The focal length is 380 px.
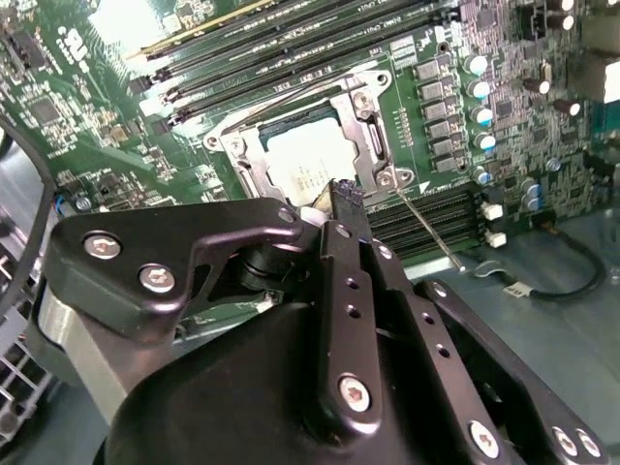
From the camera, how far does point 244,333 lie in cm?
7.4

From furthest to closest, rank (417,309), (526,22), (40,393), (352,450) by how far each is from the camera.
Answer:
(40,393) > (526,22) > (417,309) > (352,450)

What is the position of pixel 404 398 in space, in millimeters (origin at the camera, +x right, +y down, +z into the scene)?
(19, 34, 77)

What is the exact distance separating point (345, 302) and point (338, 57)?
141 millimetres

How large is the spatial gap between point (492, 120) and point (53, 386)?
0.332 metres

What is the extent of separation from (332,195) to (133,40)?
12.4 centimetres

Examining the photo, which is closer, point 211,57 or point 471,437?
point 471,437

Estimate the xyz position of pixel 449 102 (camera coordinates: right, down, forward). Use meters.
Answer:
(0.072, -0.066, 0.197)

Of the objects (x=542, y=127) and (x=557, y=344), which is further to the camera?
(x=542, y=127)

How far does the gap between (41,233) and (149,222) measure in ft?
0.475

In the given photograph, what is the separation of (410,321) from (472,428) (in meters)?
0.028

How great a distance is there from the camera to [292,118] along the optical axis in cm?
19.7

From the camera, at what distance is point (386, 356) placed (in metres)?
0.086

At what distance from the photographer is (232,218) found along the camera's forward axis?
100 millimetres

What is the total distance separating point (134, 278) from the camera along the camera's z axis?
0.227 ft

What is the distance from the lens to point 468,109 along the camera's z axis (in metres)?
0.200

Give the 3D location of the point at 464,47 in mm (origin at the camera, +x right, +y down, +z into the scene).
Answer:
(76, -89, 185)

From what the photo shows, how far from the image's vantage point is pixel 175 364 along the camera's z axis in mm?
63

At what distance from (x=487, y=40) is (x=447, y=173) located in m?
0.070

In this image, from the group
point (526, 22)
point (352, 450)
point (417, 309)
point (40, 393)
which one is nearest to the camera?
point (352, 450)

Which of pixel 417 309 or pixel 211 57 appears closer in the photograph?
pixel 417 309

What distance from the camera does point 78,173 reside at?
21.4 cm

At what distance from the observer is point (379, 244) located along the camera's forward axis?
129 millimetres
